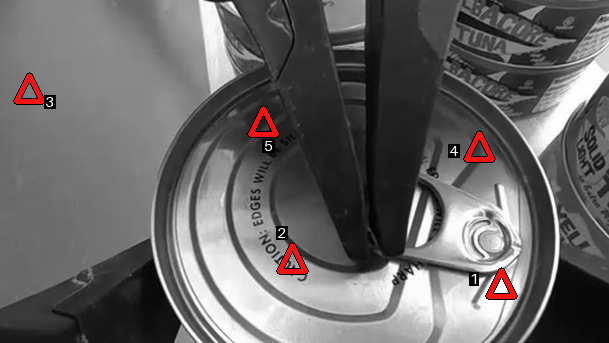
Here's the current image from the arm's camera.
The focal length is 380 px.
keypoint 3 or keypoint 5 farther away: keypoint 3
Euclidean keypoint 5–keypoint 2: 1.3 inches
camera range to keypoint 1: 2.9 inches
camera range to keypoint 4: 3.4 inches
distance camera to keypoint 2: 3.1 inches
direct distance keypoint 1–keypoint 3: 19.0 inches
